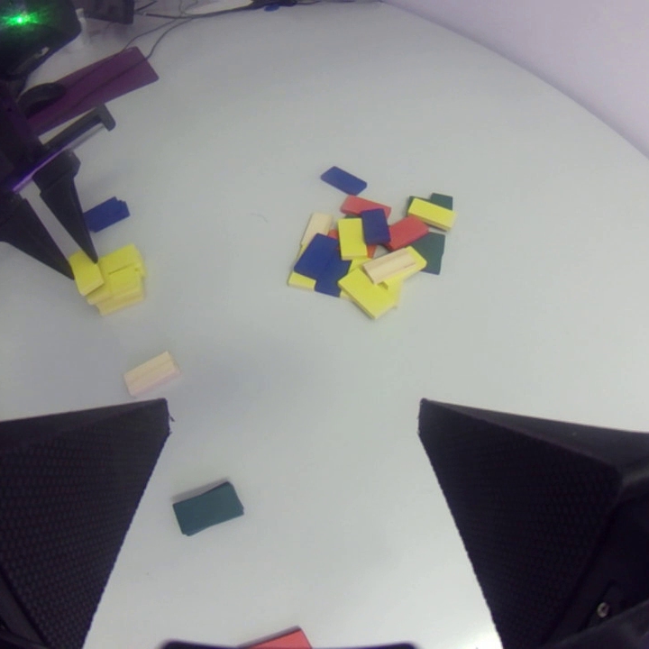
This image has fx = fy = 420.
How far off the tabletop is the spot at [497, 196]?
Around 0.000m

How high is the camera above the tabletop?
Around 0.268m

